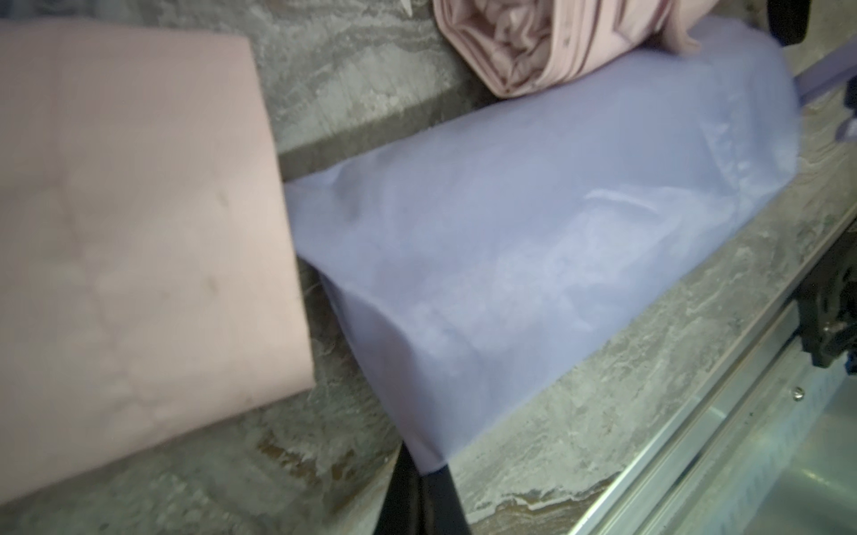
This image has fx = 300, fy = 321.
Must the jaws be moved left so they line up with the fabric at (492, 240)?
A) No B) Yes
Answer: A) No
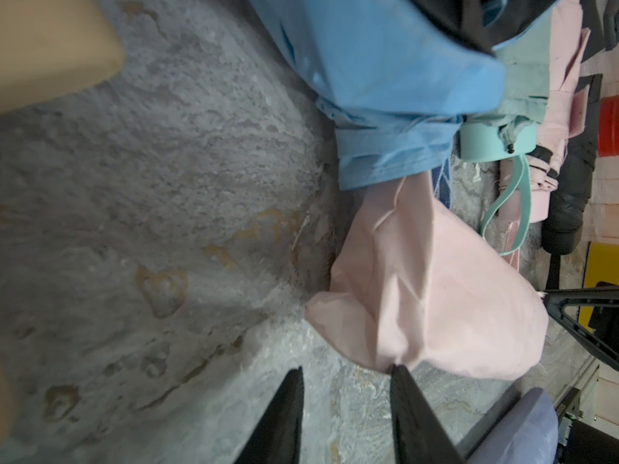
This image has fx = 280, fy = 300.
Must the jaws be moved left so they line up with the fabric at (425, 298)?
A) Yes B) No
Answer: B) No
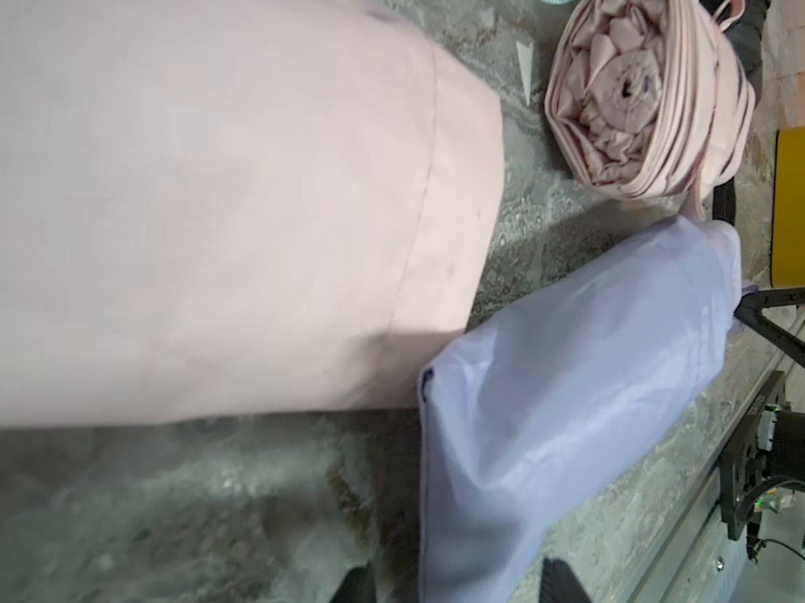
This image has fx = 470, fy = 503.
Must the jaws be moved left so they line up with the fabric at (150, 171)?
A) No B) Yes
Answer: B) Yes
